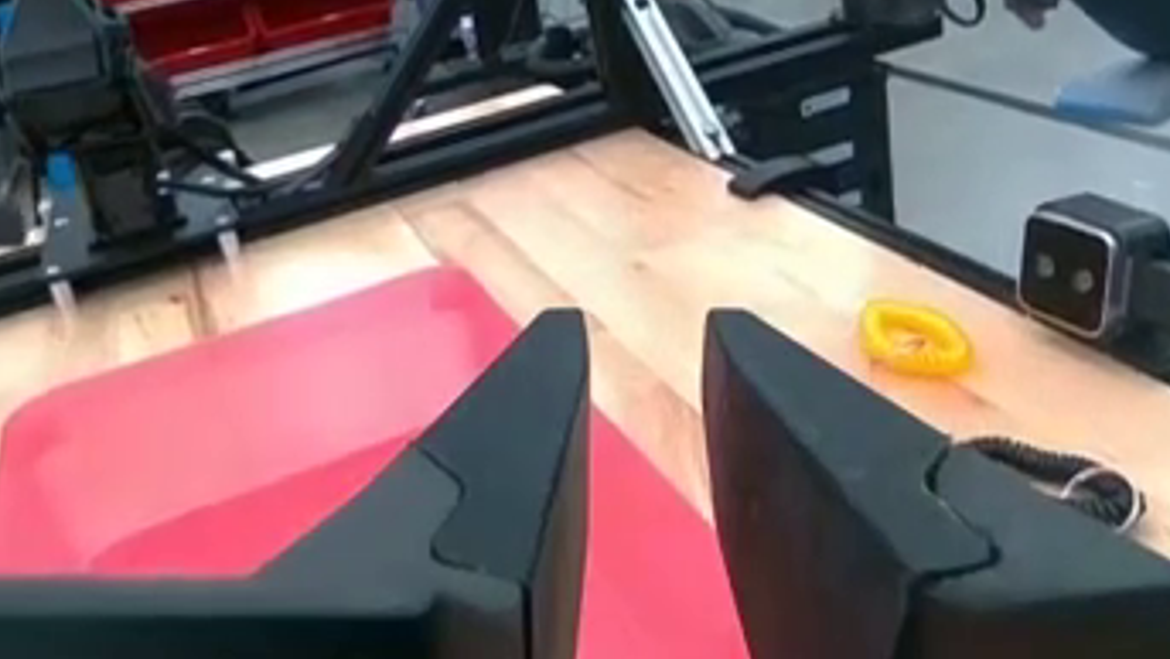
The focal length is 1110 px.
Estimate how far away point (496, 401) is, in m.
0.08
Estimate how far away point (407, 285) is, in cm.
47.1
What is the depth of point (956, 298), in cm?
50.7
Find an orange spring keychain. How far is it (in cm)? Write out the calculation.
Location: (915, 339)
Endpoints: (861, 339), (967, 339)
Size in pixels = 967 − 861 = 106 px
True size ≈ 4.3 cm
Distance from the camera = focal length × true size ÷ size in pixels = 1110 × 4.3 ÷ 106 = 45.0 cm
